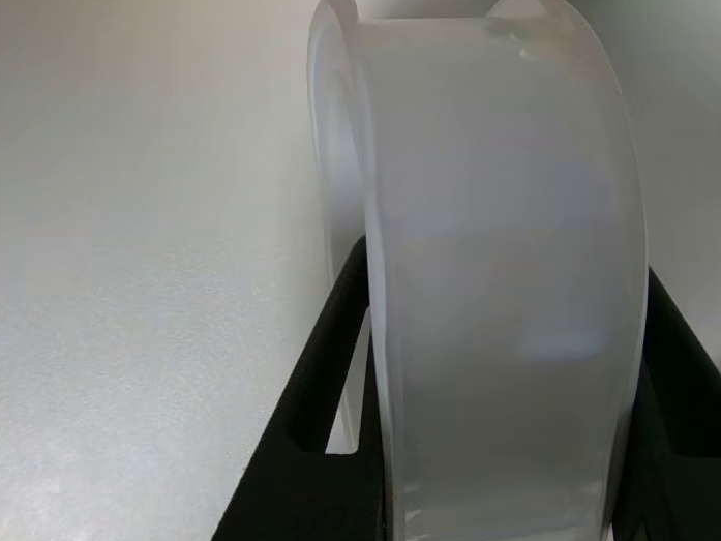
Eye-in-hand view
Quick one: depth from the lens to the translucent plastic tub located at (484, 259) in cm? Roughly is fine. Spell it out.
Eight centimetres.
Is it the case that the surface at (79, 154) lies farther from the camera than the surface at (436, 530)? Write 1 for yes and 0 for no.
1
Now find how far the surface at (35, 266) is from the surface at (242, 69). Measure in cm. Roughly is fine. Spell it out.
Eight centimetres.
